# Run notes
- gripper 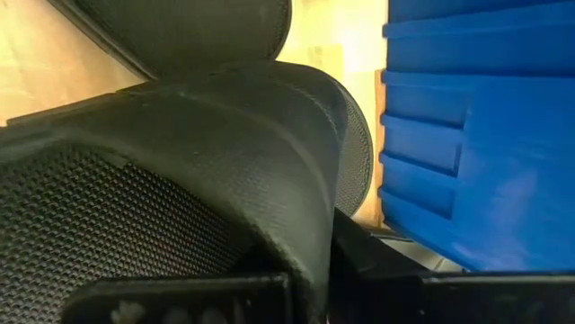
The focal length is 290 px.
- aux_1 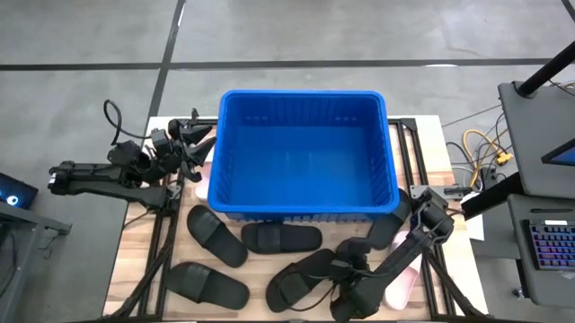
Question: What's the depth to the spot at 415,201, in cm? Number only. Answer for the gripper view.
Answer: 22.6

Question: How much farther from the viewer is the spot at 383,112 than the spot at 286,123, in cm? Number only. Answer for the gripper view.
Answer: 14.2

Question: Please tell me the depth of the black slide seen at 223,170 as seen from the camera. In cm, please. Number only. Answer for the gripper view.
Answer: 6.5

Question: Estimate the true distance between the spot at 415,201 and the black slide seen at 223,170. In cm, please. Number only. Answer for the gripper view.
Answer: 20.0

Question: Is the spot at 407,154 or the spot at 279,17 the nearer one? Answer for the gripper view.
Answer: spot at 279,17

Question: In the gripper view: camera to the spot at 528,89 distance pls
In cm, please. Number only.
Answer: 14.2

